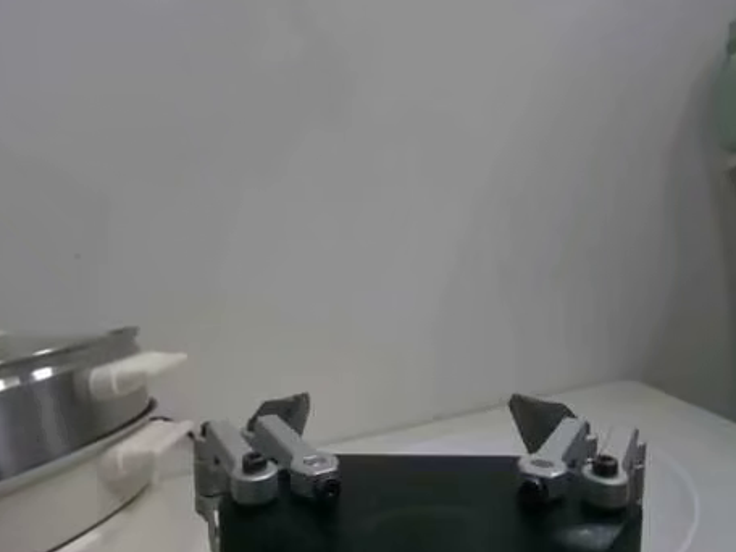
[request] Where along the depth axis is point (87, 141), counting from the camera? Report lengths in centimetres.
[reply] Roughly 72.9 cm.
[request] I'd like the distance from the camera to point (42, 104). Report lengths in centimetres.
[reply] Somewhere near 72.8 cm.
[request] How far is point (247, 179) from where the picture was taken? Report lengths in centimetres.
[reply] Roughly 72.7 cm.
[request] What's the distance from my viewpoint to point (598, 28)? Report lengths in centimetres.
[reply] Maybe 73.1 cm.
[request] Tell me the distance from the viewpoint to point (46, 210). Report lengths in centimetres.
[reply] Estimated at 72.9 cm.
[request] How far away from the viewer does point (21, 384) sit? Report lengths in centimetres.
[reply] It's about 34.7 cm away.
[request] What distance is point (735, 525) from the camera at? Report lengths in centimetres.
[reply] Roughly 36.6 cm.
